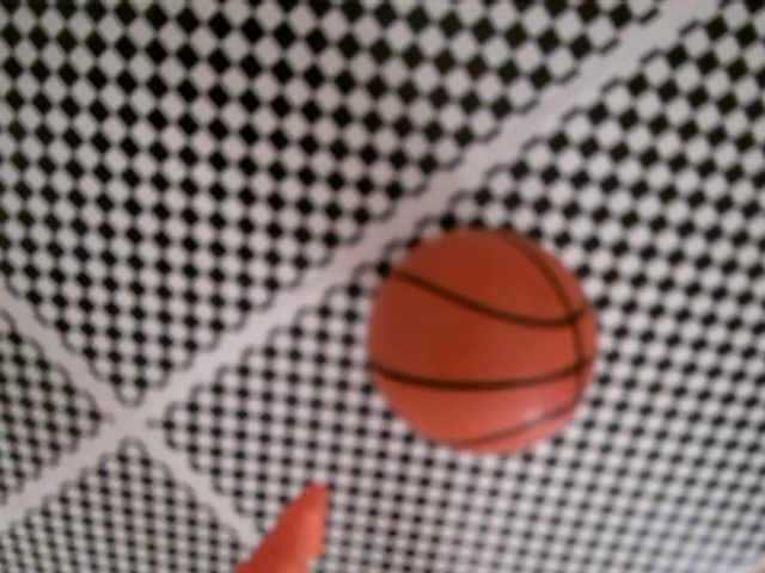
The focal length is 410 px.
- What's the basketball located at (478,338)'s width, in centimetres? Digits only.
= 5.1
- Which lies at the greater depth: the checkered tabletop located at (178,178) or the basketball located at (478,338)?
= checkered tabletop
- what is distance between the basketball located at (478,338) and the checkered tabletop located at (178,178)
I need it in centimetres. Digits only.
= 10.5
